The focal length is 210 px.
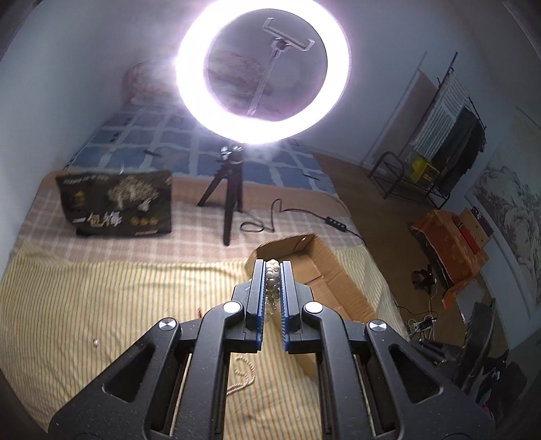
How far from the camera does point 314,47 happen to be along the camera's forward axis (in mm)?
225

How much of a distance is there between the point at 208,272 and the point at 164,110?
34.50 inches

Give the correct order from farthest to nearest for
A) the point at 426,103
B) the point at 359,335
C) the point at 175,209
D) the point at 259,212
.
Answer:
the point at 426,103, the point at 259,212, the point at 175,209, the point at 359,335

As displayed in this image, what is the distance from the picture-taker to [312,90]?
0.938 ft

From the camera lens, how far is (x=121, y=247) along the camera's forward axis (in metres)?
0.329

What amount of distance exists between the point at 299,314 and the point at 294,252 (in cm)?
40.4

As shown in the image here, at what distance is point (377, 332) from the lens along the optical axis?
0.187 feet

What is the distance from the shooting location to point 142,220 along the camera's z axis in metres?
0.342

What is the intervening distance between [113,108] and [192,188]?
0.707 meters

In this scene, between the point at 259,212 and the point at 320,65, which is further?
the point at 259,212

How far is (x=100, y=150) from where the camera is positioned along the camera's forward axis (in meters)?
0.511

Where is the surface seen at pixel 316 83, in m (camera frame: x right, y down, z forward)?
(0.071, -0.203, 0.276)

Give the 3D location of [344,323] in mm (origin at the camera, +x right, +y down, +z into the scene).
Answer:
(29, 43, 70)

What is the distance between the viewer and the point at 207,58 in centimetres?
21.1

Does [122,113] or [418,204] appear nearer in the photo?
[122,113]

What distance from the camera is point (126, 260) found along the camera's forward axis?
316 mm

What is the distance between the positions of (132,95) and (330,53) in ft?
3.298

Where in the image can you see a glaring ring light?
(262,72)
